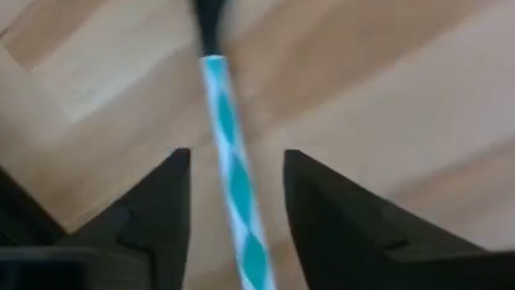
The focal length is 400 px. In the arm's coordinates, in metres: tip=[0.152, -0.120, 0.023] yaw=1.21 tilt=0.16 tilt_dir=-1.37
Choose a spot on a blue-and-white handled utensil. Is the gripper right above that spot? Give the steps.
Blue-and-white handled utensil: pixel (224, 122)
Spot straight below the gripper: (244, 107)
Gap right in the picture ≈ -0.007 m
Gap up in the picture ≈ -0.004 m
Picture right, in the arm's axes = (cos(yaw), sin(yaw)) = (cos(1.21), sin(1.21)) = (0.353, 0.936)
Picture up, in the arm's axes = (-sin(yaw), cos(yaw)) = (-0.936, 0.353)
Move = gap right · picture right + gap up · picture up = -0.007 · (0.353, 0.936) + (-0.004) · (-0.936, 0.353) = (0.001, -0.008) m
Goal = tip + move = (0.152, -0.120) + (0.001, -0.008) = (0.153, -0.128) m
Distance to move = √(0.001² + (-0.008)²) = 0.008 m
Lined up (within 0.02 m)? 0.008 < 0.02, so yes
